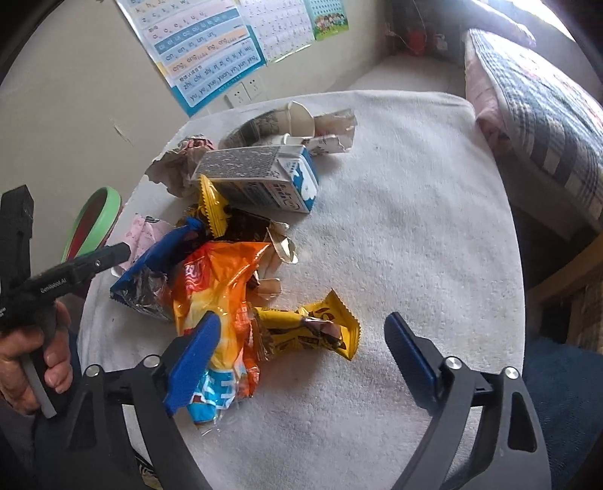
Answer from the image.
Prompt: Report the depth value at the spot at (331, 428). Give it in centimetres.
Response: The spot at (331, 428) sits about 12.1 centimetres away.

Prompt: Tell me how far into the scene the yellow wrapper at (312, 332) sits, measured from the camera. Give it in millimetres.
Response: 130 millimetres or so.

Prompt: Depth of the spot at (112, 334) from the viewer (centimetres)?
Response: Maybe 20.2 centimetres.

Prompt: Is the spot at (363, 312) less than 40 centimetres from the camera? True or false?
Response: True

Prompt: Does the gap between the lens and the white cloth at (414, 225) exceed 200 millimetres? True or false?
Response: False

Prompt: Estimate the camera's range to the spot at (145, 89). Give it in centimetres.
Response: 39.7 centimetres, roughly.

